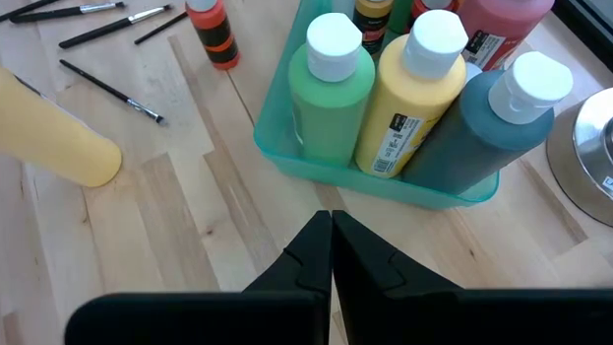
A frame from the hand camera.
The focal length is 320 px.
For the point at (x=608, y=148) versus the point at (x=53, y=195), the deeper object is the point at (x=53, y=195).
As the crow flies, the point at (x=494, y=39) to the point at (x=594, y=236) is 21 centimeters.
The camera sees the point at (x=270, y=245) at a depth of 28 centimeters.
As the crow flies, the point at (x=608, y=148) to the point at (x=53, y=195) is 50 centimeters.
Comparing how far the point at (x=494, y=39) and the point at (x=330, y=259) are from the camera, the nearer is the point at (x=330, y=259).
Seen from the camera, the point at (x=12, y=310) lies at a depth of 27 centimeters.
